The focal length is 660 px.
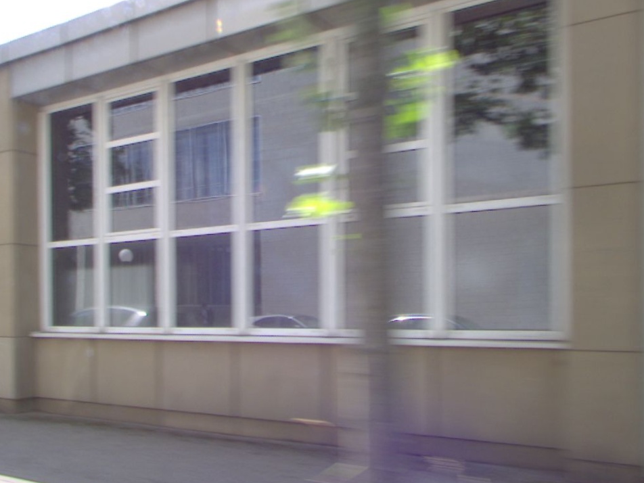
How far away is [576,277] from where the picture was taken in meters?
5.30

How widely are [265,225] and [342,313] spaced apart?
1396 mm

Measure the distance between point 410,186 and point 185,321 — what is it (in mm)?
6518

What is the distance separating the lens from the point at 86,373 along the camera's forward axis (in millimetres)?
8602

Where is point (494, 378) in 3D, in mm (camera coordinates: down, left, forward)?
(1178, -1534, 5915)

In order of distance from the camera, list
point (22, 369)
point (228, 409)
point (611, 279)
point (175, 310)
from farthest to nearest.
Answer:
point (22, 369), point (175, 310), point (228, 409), point (611, 279)

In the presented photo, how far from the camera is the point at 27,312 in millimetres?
9067

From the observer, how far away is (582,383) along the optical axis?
5211mm

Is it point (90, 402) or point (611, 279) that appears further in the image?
point (90, 402)

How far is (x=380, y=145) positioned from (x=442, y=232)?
357cm

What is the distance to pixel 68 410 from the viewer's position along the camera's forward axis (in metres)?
8.80

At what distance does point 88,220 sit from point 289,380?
16.4ft

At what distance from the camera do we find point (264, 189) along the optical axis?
918 cm

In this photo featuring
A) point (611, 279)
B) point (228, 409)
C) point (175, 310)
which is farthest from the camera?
point (175, 310)

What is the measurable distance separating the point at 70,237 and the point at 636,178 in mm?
8237

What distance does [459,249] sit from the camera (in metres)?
6.30

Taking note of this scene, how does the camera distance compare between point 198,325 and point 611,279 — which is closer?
point 611,279

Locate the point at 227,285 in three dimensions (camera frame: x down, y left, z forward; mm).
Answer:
(594, 1322, 9201)

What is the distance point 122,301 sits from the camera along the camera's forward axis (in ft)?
30.3

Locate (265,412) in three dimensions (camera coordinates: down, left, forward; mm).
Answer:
(1796, 619, 7085)

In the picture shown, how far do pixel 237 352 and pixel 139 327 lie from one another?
7.41 feet

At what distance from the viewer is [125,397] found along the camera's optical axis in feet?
26.9
